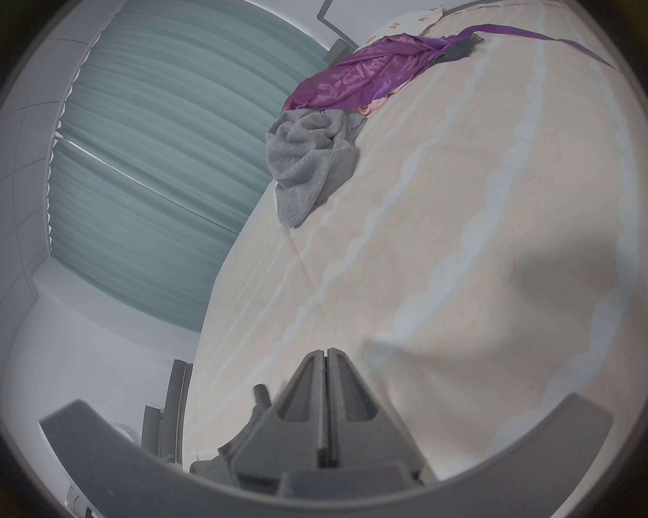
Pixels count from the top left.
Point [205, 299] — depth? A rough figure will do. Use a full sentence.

Seen from the camera, point [205, 299] lies at a depth of 171 centimetres.

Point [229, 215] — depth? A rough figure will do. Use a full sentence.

Seen from the camera, point [229, 215] lies at a depth of 132 centimetres.

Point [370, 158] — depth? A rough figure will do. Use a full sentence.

Seen from the camera, point [370, 158] lies at a depth of 20 centimetres.

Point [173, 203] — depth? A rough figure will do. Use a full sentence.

Seen from the camera, point [173, 203] lies at a depth of 112 centimetres.

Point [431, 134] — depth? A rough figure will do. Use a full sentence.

Seen from the camera, point [431, 134] lies at a depth of 13 centimetres.

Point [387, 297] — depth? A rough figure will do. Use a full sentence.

Seen from the camera, point [387, 297] lies at a depth of 11 centimetres.

